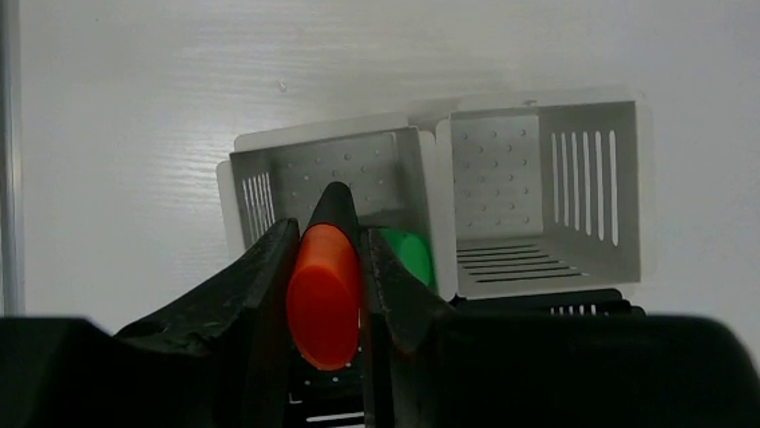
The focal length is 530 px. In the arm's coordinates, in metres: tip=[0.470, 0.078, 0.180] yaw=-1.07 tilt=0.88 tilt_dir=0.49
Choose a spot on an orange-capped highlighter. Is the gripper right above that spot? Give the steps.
Orange-capped highlighter: pixel (324, 293)
Where the gripper would land: (327, 235)
Offset right in the picture ≈ 0.000 m
Offset up in the picture ≈ -0.008 m
Picture right, in the arm's axes = (cos(yaw), sin(yaw)) = (cos(-1.07), sin(-1.07)) = (0.480, -0.877)
Picture up, in the arm's axes = (-sin(yaw), cos(yaw)) = (0.877, 0.480)
Move = offset right × picture right + offset up × picture up = 0.000 × (0.480, -0.877) + (-0.008) × (0.877, 0.480) = (-0.007, -0.004) m
Target = tip + move = (0.470, 0.078) + (-0.007, -0.004) = (0.463, 0.074) m
Distance to move = √((-0.007)² + (-0.004)²) = 0.008 m
Lined up (within 0.02 m)? 0.008 < 0.02, so yes
